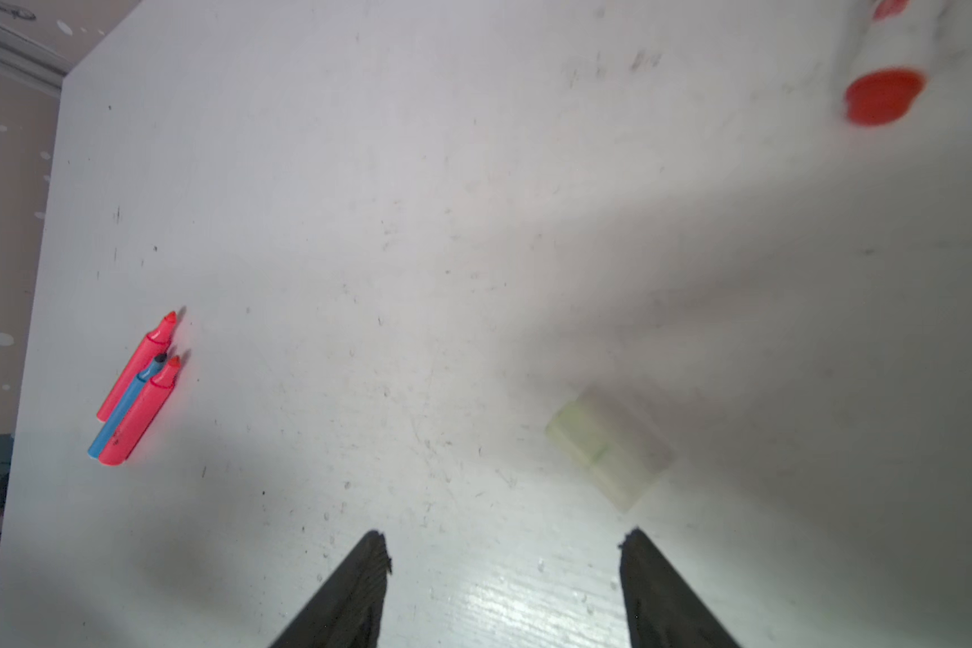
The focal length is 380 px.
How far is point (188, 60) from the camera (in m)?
0.33
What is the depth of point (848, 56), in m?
0.11
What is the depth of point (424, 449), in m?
0.17
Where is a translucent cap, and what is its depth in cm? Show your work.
Location: (607, 447)
Edges: (585, 468), (638, 416)
Span in the image = sqrt((638 - 585)^2 + (468 - 416)^2) = 74 px
Physical span: about 2.6 cm
Depth = focal length * physical span / span in the image = 380 * 2.6 / 74 = 13.4 cm
